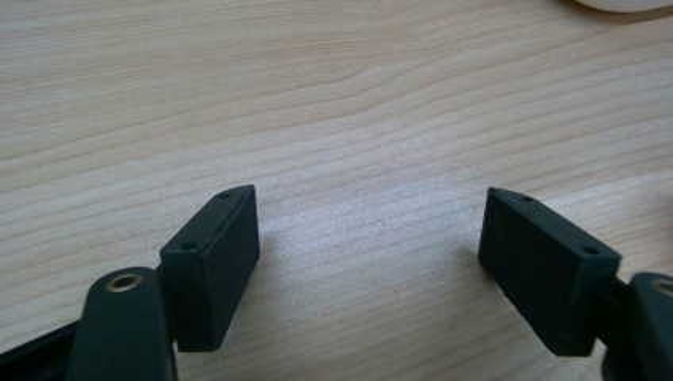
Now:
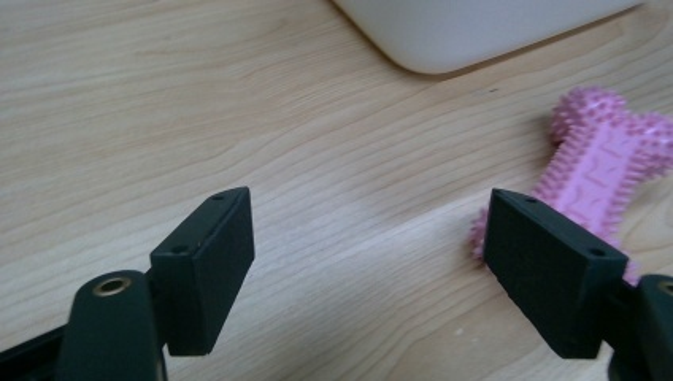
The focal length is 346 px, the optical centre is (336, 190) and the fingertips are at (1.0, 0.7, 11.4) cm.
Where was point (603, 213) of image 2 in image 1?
out of view
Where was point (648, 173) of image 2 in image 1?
out of view
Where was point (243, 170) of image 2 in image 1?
[374, 99]
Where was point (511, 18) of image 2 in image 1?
out of view
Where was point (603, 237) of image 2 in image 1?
out of view
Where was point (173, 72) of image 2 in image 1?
out of view
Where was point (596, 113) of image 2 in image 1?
out of view
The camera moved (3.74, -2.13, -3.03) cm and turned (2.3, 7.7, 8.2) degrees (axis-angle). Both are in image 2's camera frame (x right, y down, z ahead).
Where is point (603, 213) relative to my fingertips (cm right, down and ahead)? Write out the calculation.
Same point in image 1: out of view, so can't triangulate
Depth ≈ 13.1 cm
Right of the camera = (x - centre x) × depth / focal length = (603 - 336) × 13.1 / 346 = 10.1 cm
Down from the camera = (y - centre y) × depth / focal length = (213 - 190) × 13.1 / 346 = 0.9 cm
From the fingertips = (right, down, depth) - fingertips = (10.1, 0.9, 13.1) - (1.0, 0.7, 11.4) = (9.1, 0.2, 1.7) cm
Is that point where the fingertips would close? no
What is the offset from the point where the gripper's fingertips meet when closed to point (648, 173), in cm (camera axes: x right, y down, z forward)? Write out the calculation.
Same point in image 1: out of view, so can't triangulate
Depth ≈ 15.8 cm
Right of the camera ≈ 14.4 cm
Down from the camera ≈ -0.8 cm
From the fingertips = (right, down, depth) - fingertips = (14.4, -0.8, 15.8) - (1.0, 0.7, 11.4) = (13.4, -1.5, 4.4) cm
Is that point where the fingertips would close? no
